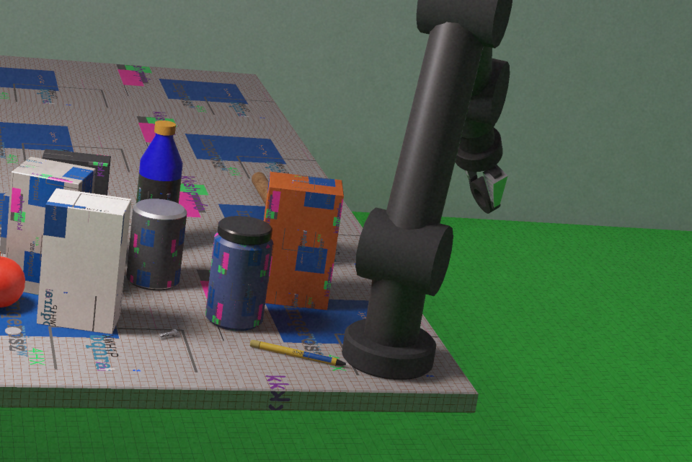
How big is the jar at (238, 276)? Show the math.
True span ≈ 14.9 cm
Edge pixels: (232, 330), (246, 217)
Apparent span = √((246 − 232)² + (330 − 217)²) = 114 px
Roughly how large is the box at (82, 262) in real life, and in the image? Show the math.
True span ≈ 17.2 cm
Edge pixels: (76, 328), (89, 194)
Apparent span = √((89 − 76)² + (328 − 194)²) = 135 px
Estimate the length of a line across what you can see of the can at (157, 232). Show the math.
True span ≈ 12.5 cm
Edge pixels: (151, 290), (161, 199)
Apparent span = √((161 − 151)² + (290 − 199)²) = 92 px
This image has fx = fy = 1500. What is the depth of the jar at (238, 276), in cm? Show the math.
Depth = focal length × true span ÷ apparent span = 1500 × 14.9 ÷ 114 = 196.1 cm
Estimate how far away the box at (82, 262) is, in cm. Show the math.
Depth = focal length × true span ÷ apparent span = 1500 × 17.2 ÷ 135 = 191.1 cm
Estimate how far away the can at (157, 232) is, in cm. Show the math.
Depth = focal length × true span ÷ apparent span = 1500 × 12.5 ÷ 92 = 203.8 cm
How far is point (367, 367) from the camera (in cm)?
189.3
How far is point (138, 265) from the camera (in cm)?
204.5
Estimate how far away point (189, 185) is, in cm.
249.3
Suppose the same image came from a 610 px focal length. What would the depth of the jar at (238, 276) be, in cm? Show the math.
Depth = focal length × true span ÷ apparent span = 610 × 14.9 ÷ 114 = 79.7 cm
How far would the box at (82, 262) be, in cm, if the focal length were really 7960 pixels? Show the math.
Depth = focal length × true span ÷ apparent span = 7960 × 17.2 ÷ 135 = 1014.2 cm
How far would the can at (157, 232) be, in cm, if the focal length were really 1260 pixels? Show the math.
Depth = focal length × true span ÷ apparent span = 1260 × 12.5 ÷ 92 = 171.2 cm
